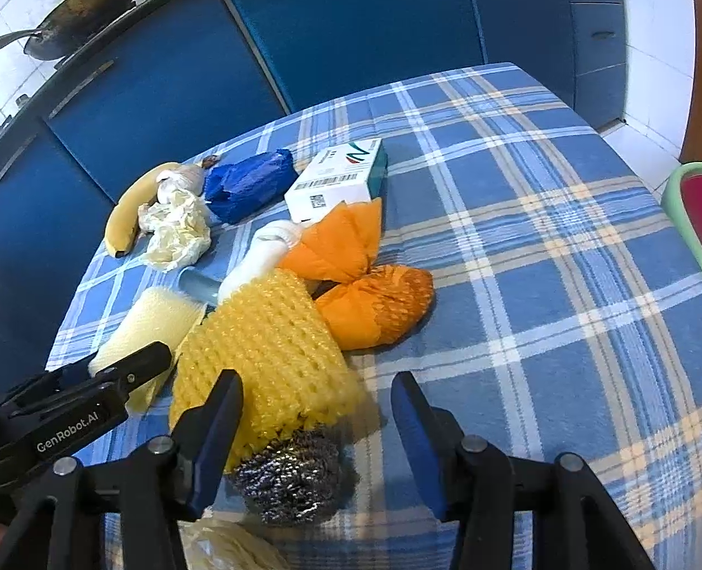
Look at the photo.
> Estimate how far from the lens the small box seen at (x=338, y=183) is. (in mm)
185 millimeters.
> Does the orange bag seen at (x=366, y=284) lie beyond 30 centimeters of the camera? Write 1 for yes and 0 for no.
0
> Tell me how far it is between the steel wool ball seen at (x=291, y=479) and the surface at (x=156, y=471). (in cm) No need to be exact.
Approximately 6 centimeters.
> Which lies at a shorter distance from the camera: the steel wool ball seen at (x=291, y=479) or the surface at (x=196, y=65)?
The steel wool ball seen at (x=291, y=479), it seems.
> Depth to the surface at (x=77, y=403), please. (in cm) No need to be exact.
Roughly 10 centimeters.
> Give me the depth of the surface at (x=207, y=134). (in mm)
538 millimeters.
